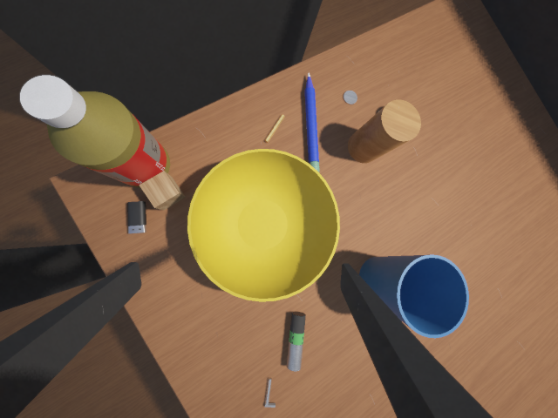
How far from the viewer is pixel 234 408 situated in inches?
11.17

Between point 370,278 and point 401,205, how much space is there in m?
0.129

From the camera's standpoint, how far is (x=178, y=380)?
0.910ft

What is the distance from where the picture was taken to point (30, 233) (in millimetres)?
969

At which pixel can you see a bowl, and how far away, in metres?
(263, 225), 0.307 metres

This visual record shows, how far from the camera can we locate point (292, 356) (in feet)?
0.932

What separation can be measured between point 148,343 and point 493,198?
54.1 cm

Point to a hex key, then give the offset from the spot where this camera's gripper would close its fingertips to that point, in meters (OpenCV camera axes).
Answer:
(268,395), offset (0.004, 0.202, 0.178)

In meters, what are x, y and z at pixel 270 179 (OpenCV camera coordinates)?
(-0.011, -0.038, 0.302)

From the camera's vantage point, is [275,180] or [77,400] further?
[77,400]

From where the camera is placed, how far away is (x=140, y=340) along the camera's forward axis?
3.262 feet

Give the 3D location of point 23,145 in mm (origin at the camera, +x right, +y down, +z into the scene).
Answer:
(-1102, -273, 997)

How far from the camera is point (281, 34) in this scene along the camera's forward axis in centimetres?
77.3

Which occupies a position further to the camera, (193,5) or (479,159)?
(193,5)

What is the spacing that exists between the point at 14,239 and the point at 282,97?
51.22 inches

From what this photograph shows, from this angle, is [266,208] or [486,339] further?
[486,339]

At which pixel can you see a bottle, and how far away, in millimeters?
(95, 131), 175 millimeters

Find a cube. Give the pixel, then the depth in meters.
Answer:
(162, 191), 0.266 meters

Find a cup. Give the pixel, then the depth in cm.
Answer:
[421,291], 28.7 cm

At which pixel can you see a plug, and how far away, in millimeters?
(137, 217), 278 millimeters

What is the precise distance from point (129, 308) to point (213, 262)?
0.121 metres

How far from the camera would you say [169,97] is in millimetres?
760

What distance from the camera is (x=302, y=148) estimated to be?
0.330 metres
